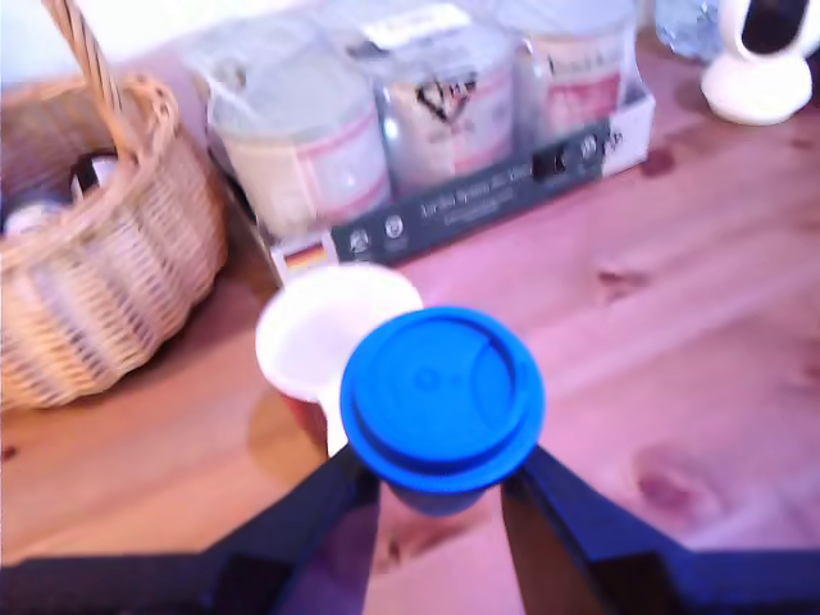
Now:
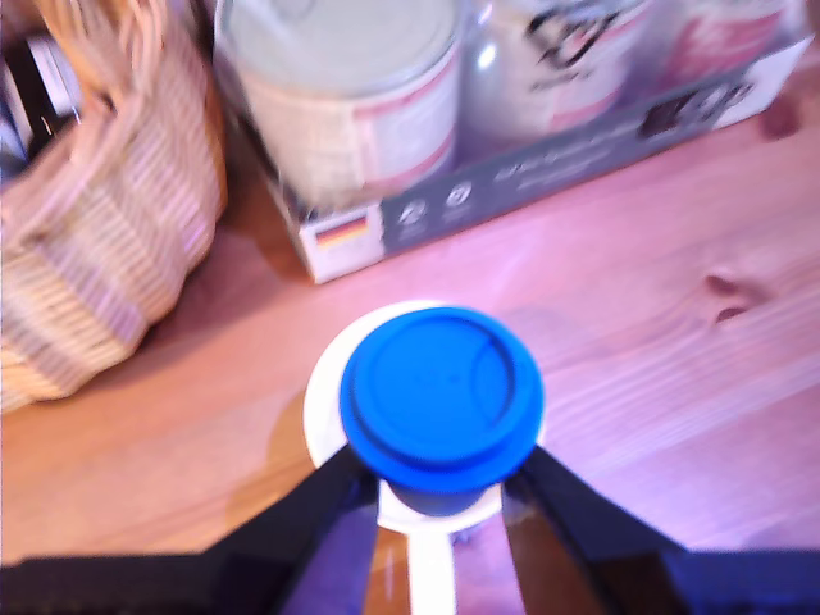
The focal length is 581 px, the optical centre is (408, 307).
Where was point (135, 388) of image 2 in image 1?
[148, 388]
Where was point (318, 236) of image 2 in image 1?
[286, 259]
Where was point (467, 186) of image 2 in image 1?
[397, 218]
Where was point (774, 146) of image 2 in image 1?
[655, 183]
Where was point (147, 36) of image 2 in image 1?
[164, 128]
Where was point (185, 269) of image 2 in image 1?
[190, 296]
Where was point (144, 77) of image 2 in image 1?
[159, 144]
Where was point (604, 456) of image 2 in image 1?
hidden
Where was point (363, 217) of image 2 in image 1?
[319, 243]
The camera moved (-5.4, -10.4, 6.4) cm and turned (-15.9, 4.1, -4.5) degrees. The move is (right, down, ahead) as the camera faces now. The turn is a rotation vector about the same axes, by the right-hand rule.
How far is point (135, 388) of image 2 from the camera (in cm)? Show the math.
Match in image 1: (148, 388)
Lens distortion: small
Without the rotation = (148, 388) rotated by (15.9, -4.1, 4.5) degrees = (95, 202)
Parallax in y = 202 - 388 = -186 px
Pixels from centre = 202 - 307 = -105 px
Depth = (focal length · move down - pixels from centre · move ahead) / parallax = (581 · (-10.4) - (-105) · 6.4) / (-186) = (-6042.4 - (-672)) / (-186) = -5370.4 / (-186) = 28.9 cm
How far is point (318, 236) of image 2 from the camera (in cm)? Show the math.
Match in image 1: (286, 259)
Lens distortion: small
Without the rotation = (286, 259) rotated by (15.9, -4.1, 4.5) degrees = (243, 74)
Parallax in y = 74 - 236 = -162 px
Pixels from centre = 74 - 307 = -233 px
Depth = (focal length · move down - pixels from centre · move ahead) / parallax = (581 · (-10.4) - (-233) · 6.4) / (-162) = (-6042.4 - (-1491.2)) / (-162) = -4551.2 / (-162) = 28.1 cm
